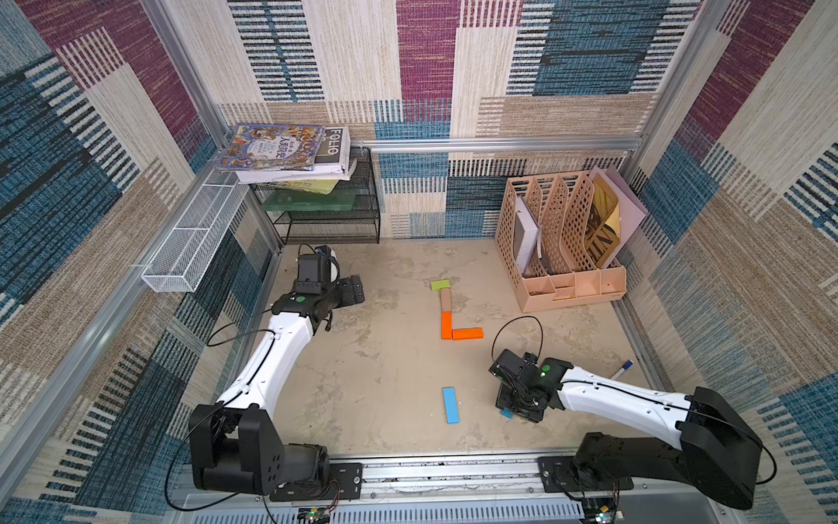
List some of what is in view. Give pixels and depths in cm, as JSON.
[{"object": "yellow black magazine", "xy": [602, 233], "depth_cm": 99.6}, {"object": "white box in organizer", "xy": [525, 229], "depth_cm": 95.9}, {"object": "black wire shelf rack", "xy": [296, 228], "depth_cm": 121.0}]
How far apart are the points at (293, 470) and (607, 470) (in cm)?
57.1
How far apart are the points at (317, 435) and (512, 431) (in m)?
0.481
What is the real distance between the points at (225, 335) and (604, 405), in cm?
94.9
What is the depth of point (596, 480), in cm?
65.8
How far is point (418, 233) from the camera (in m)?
1.250
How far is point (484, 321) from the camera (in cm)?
102.2
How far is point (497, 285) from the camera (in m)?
1.097
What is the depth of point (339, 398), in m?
0.871
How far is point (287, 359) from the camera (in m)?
0.512
